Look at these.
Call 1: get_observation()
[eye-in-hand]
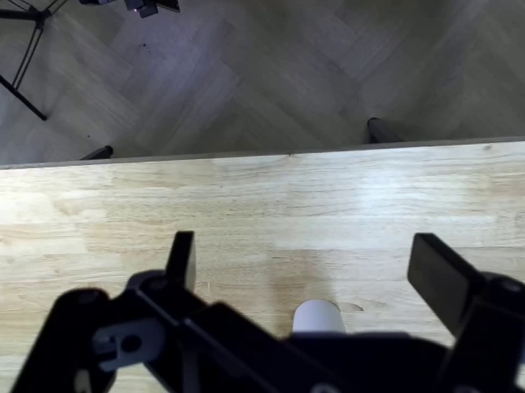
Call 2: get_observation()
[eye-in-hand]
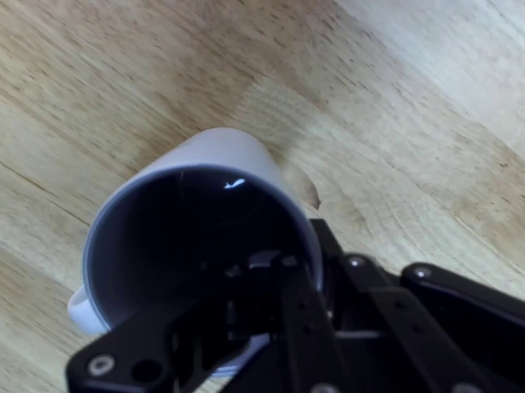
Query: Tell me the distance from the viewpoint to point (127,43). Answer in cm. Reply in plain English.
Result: Depth: 23.5 centimetres.
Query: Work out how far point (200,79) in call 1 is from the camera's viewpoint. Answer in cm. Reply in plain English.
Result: Depth: 131.3 centimetres.
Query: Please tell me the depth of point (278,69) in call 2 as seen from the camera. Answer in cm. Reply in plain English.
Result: I'd say 24.3 centimetres.
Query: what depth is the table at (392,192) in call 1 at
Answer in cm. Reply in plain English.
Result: 52.9 centimetres from the camera.
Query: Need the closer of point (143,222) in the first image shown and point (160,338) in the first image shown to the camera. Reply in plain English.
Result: Point (160,338) in the first image shown, by the look of it.
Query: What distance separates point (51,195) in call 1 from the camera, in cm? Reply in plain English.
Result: I'd estimate 56.3 centimetres.
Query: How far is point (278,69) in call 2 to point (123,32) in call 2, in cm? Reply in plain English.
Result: The distance is about 9.4 centimetres.
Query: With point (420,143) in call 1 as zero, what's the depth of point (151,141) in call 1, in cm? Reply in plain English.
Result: Point (151,141) in call 1 is 88.0 centimetres farther back.
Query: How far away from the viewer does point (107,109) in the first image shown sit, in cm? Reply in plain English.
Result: Roughly 136.7 centimetres.
